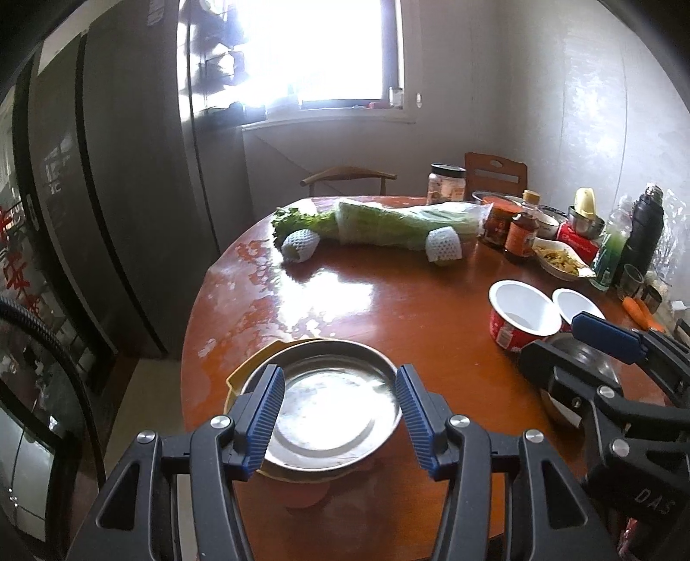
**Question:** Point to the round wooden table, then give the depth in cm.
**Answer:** (x=388, y=311), 35 cm

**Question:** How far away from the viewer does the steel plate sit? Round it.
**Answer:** It's 21 cm away.

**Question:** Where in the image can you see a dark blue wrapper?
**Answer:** This photo doesn't show any dark blue wrapper.

